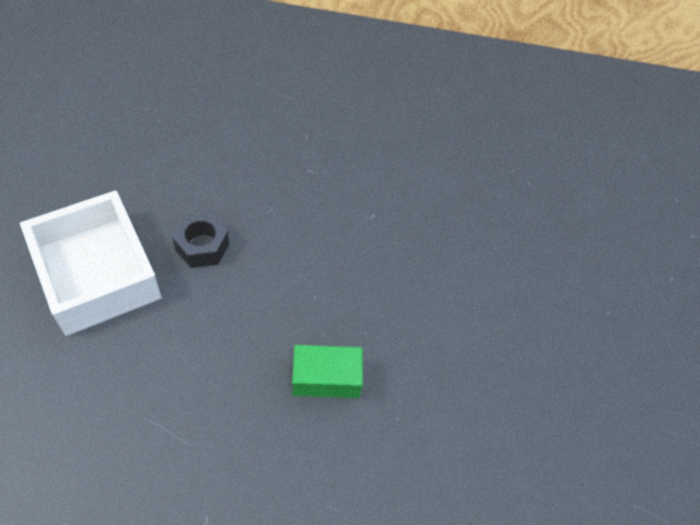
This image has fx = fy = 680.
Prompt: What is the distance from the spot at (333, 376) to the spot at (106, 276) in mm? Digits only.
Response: 166

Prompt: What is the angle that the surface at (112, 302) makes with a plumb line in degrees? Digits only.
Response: 0

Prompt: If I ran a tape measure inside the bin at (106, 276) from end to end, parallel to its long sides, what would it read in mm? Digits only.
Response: 64

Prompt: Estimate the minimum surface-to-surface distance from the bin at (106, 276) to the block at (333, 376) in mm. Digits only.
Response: 97

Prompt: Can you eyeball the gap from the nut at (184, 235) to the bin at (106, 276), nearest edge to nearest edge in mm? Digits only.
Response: 21

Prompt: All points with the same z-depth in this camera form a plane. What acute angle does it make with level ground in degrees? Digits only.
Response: 33

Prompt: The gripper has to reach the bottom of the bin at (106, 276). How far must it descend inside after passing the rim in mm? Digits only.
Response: 24

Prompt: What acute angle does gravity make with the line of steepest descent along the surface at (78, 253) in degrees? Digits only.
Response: 90

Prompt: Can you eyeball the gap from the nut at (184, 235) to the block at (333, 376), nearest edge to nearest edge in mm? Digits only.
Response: 87

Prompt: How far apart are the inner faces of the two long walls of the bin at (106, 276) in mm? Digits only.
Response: 53

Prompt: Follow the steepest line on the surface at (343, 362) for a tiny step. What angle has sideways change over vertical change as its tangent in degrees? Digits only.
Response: 90

